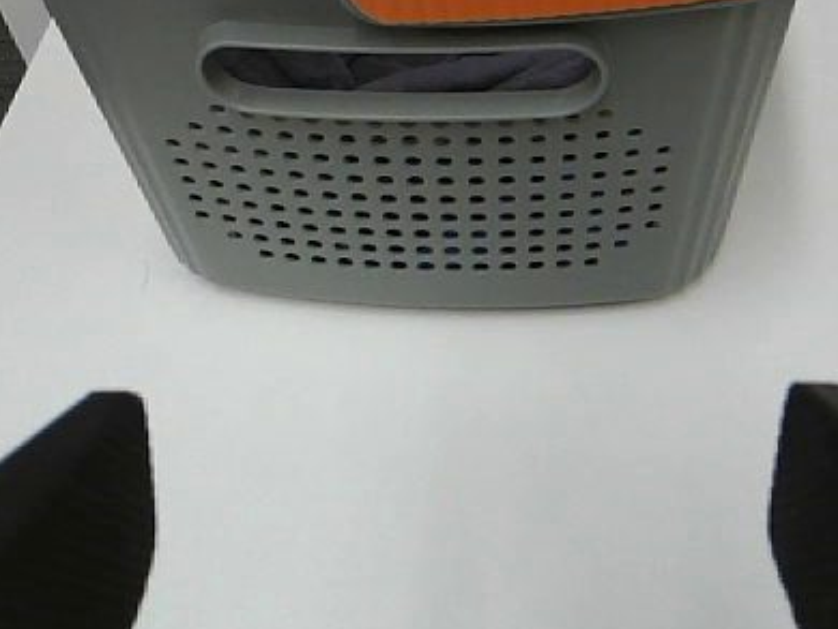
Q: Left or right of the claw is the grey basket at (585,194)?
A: Right.
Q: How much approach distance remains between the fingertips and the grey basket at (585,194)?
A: 23.1 centimetres.
